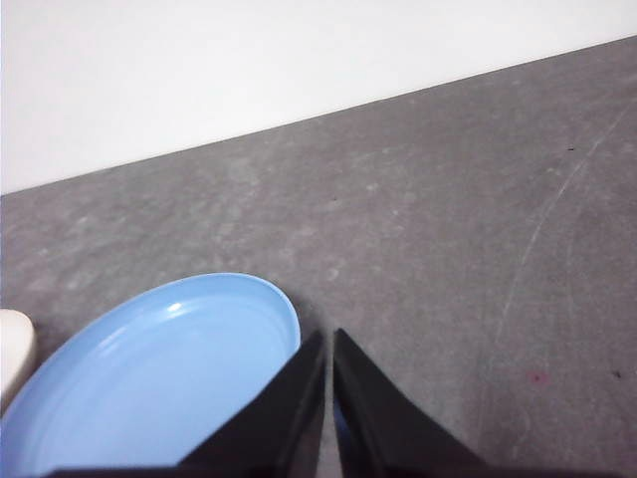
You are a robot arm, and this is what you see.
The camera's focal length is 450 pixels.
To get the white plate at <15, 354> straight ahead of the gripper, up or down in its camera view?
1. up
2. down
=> 2
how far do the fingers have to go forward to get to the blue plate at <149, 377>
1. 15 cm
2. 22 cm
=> 1
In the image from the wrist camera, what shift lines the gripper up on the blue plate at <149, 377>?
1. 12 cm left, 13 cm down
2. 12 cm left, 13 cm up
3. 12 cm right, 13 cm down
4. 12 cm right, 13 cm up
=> 1
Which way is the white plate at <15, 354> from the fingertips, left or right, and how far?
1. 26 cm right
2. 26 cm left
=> 2
